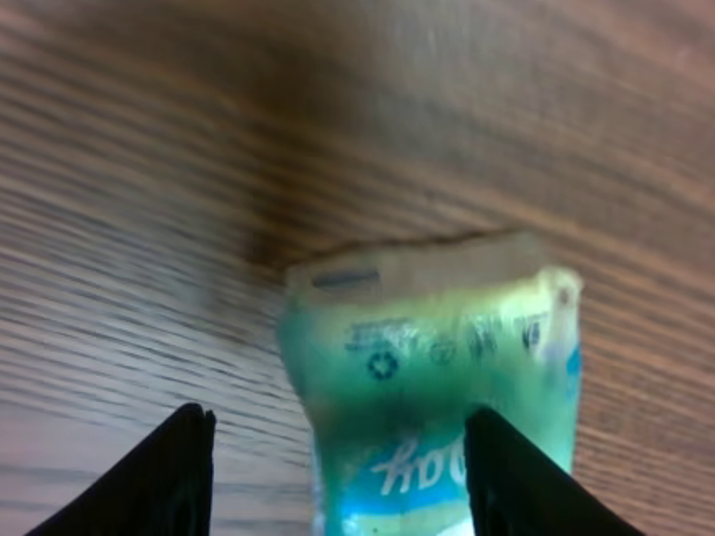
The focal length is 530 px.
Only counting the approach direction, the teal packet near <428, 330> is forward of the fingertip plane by 0.2 inches.
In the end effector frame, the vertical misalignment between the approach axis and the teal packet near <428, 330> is 0.7 inches up.
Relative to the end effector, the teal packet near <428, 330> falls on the right.
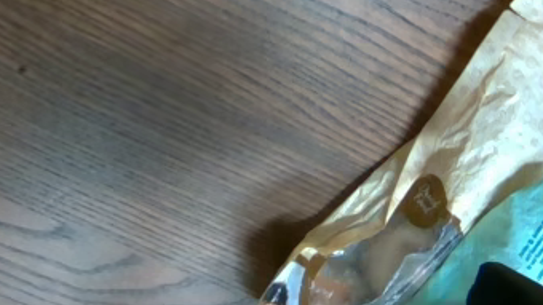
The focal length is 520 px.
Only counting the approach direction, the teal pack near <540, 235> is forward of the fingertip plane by 3.4 inches.
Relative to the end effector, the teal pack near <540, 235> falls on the right.
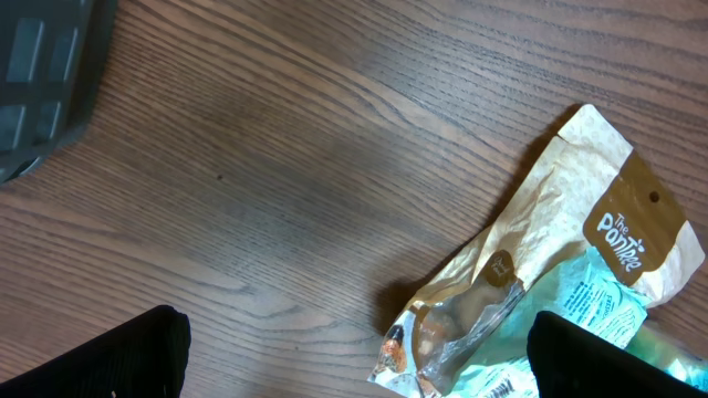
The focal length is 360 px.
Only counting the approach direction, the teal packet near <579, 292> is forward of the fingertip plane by 3.4 inches.
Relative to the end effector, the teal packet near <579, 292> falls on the right.
